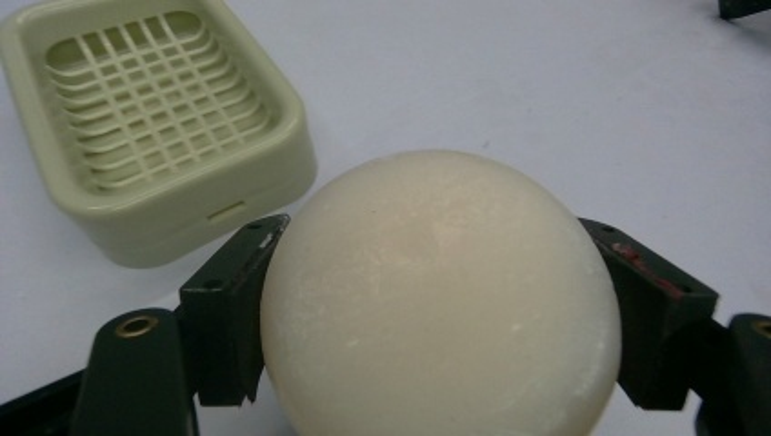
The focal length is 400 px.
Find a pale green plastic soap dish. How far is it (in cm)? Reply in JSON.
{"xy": [153, 128], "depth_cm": 15.2}
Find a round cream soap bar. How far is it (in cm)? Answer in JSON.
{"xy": [440, 300], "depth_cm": 6.4}
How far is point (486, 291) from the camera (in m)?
0.065
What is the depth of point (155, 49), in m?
0.175
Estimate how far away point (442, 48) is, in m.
0.221
